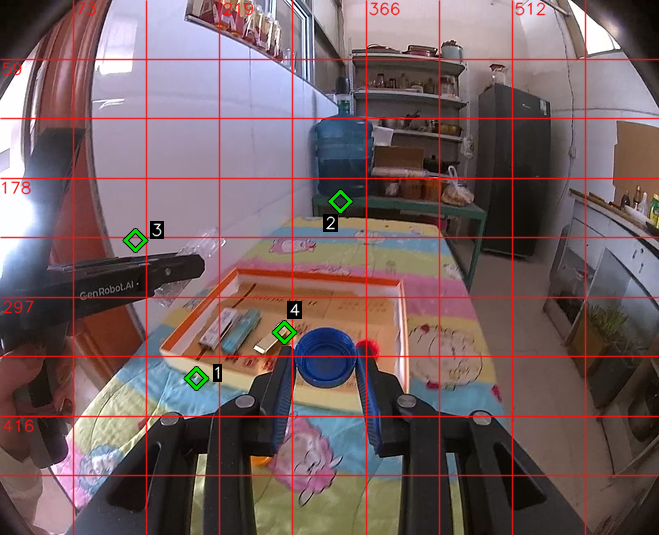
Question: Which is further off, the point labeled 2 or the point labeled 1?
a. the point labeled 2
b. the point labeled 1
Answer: a

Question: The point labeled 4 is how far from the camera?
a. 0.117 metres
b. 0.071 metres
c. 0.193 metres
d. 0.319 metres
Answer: d

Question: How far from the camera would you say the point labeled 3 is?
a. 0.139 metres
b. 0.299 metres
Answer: b

